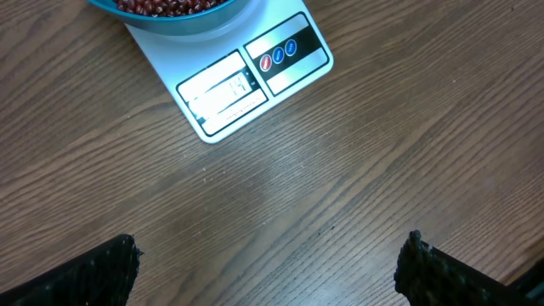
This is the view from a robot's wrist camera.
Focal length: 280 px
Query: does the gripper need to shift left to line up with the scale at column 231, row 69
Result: Yes
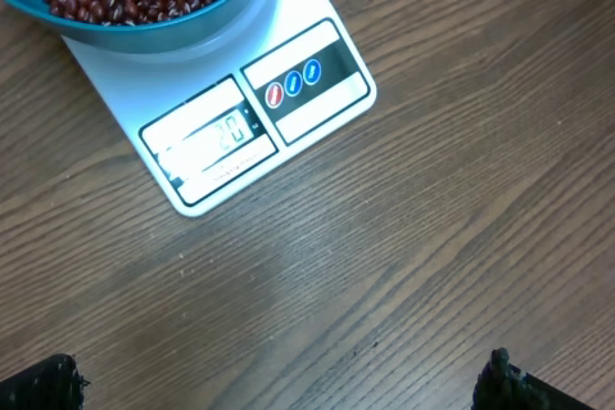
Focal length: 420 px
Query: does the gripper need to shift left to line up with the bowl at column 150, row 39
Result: Yes
